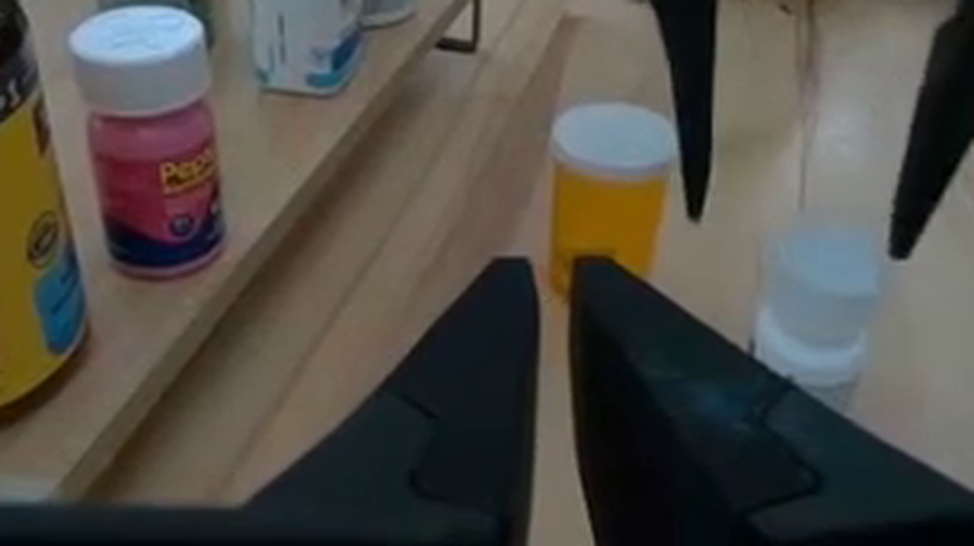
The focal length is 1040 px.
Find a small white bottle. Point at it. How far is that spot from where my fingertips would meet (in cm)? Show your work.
Where the fingertips would meet: pixel (569, 315), depth ≈ 11.0 cm
Small white bottle: pixel (822, 308), depth ≈ 30.1 cm
Forward = object depth − fingertip depth = 30.1 − 11.0 = 19.1 cm
Right of the fingertips ≈ 9.2 cm
Down from the fingertips ≈ 3.2 cm
Distance = √(forward² + right² + down²) = √(19.1² + 9.2² + 3.2²) = 21.4 cm
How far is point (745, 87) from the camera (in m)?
0.55
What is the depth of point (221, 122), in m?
0.41
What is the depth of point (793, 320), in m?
0.31
